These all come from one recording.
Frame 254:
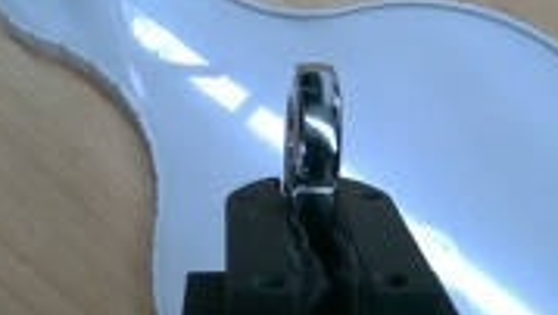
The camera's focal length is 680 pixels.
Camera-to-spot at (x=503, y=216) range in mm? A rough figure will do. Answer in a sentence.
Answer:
It's roughly 220 millimeters from the lens.
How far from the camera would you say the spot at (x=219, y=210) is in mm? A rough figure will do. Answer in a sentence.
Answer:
Its depth is about 206 millimeters.
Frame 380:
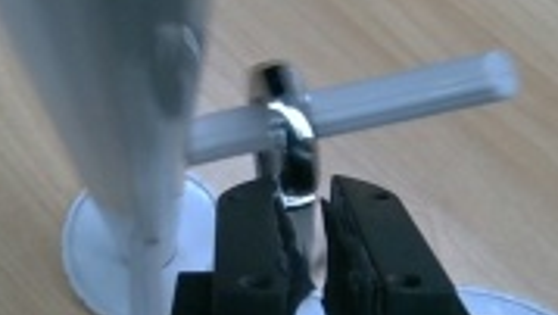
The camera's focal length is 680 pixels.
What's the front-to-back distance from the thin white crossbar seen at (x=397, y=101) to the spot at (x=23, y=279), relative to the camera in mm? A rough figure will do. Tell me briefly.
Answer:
Something like 133 millimeters.
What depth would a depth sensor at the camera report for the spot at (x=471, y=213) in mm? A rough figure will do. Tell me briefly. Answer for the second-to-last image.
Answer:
219 millimeters from the camera.
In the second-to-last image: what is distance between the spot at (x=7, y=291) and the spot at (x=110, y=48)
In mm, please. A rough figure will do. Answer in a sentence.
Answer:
It's about 82 millimeters.
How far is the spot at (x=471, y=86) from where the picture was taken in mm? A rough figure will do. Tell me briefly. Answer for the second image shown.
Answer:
Roughly 96 millimeters.
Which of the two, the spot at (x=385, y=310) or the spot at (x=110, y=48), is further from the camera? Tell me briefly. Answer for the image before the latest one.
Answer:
the spot at (x=110, y=48)
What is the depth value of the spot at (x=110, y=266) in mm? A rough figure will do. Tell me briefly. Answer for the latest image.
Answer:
Depth: 225 millimeters.
